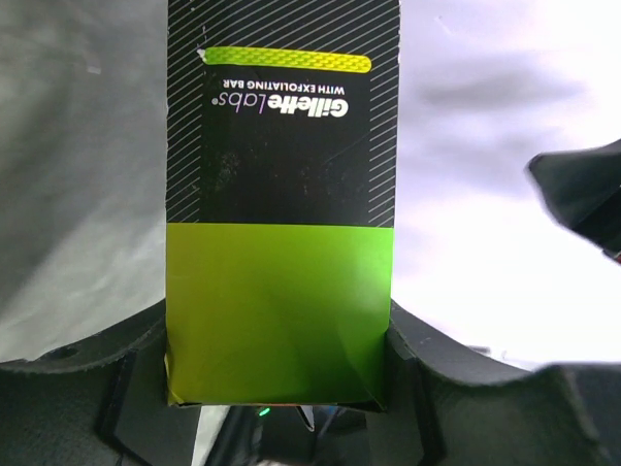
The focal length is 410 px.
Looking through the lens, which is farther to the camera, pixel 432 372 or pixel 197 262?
pixel 197 262

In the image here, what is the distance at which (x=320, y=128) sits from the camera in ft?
0.301

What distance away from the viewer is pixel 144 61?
0.638ft

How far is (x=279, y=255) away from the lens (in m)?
0.091

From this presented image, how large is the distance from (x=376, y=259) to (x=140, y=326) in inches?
2.21

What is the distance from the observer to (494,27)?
1.271 feet

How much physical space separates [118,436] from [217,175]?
54mm

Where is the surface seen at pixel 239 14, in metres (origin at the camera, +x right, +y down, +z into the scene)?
(-0.016, -0.049, 0.090)

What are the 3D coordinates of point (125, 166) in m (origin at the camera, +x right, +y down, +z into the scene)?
(-0.088, -0.032, 0.189)

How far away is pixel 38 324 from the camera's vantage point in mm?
152

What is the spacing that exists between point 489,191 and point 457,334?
281 mm

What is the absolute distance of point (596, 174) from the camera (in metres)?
0.283

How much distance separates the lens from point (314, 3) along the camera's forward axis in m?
0.091

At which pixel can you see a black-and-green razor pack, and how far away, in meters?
(282, 171), 0.091 meters

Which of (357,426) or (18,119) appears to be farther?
(357,426)

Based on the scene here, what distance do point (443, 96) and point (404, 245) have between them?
0.719ft

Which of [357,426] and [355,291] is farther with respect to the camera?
[357,426]

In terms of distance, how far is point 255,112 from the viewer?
0.091 metres
